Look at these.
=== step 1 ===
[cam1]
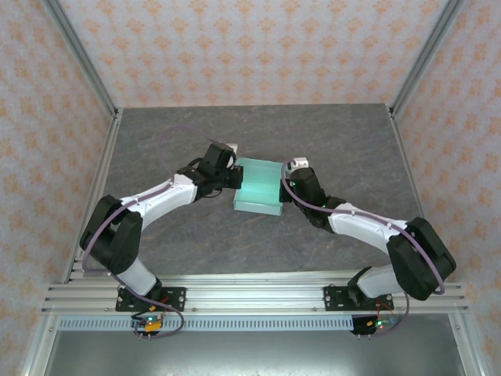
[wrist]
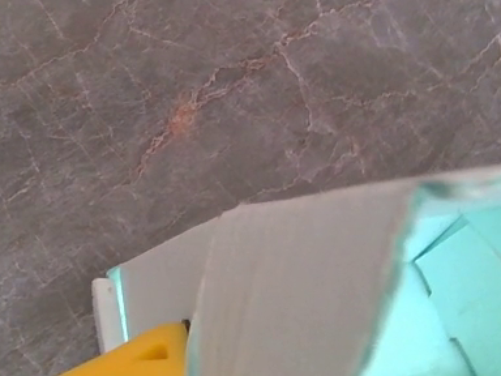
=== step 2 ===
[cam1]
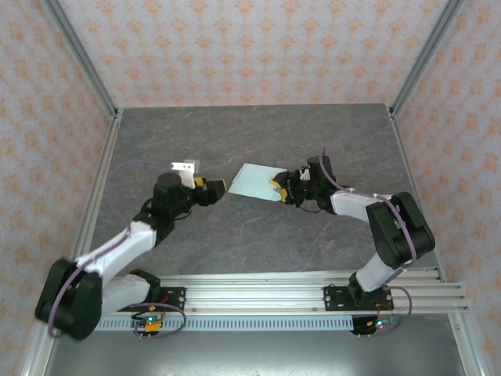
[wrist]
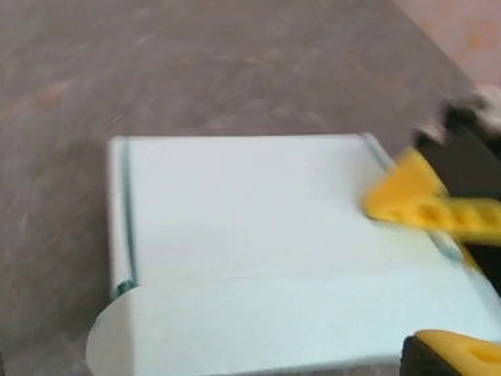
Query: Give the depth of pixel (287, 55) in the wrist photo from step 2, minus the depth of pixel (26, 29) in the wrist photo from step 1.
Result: 0.328 m
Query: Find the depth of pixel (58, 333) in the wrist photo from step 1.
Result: 0.183 m
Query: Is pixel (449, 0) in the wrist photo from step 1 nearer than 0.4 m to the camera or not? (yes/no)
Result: Yes
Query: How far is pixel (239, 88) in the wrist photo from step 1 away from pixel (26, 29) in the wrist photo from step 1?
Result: 0.094 m
